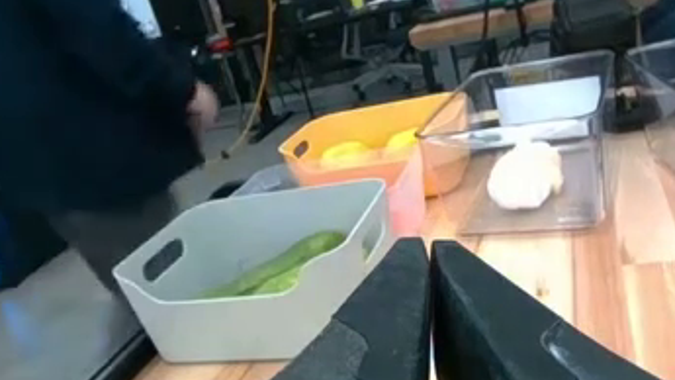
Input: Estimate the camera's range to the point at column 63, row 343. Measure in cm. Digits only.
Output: 259.3
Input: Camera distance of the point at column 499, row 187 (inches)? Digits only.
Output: 22.6
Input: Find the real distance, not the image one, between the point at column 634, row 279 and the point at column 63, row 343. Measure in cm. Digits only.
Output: 257.6
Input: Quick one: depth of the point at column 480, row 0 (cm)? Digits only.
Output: 206.7
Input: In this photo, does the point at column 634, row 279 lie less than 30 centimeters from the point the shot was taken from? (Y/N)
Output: N
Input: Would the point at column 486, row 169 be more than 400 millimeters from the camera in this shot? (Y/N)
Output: Y
